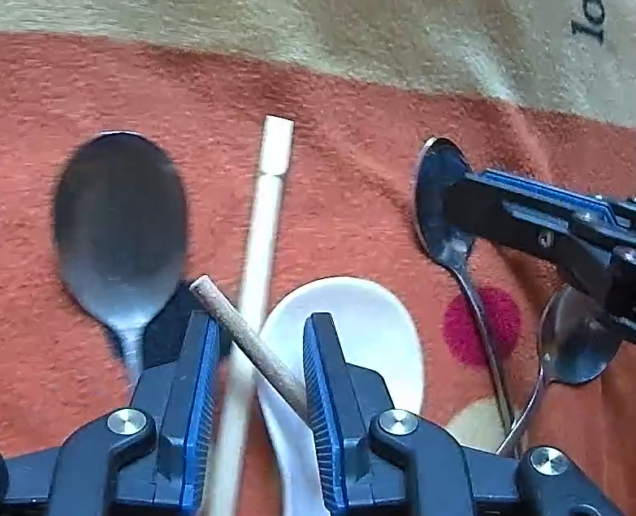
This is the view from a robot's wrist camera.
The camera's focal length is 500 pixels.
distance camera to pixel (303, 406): 4.8 inches
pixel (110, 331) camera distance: 4.9 inches
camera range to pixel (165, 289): 5.1 inches
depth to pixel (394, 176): 6.6 inches
